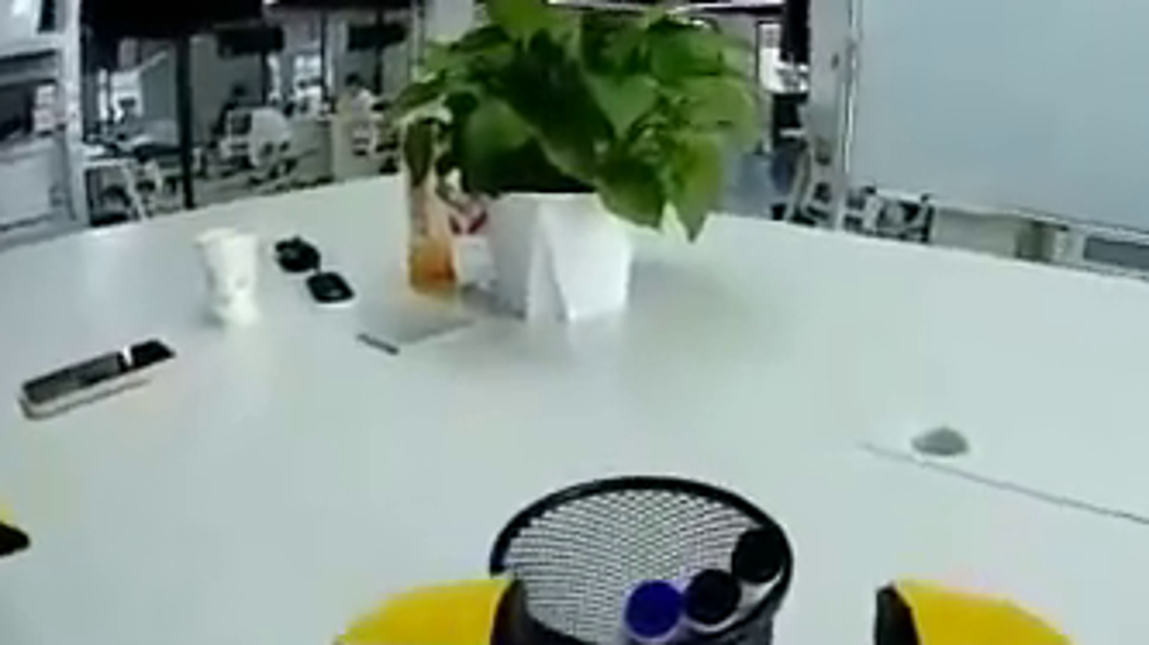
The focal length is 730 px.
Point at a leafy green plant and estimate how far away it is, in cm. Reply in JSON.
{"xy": [626, 108], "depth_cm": 59.4}
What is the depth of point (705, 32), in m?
0.693
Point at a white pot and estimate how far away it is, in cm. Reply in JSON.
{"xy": [564, 250], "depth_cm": 68.4}
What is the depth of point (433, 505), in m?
0.393
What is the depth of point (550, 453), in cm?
45.9
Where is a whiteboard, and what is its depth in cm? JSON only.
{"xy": [1047, 32], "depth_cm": 107.9}
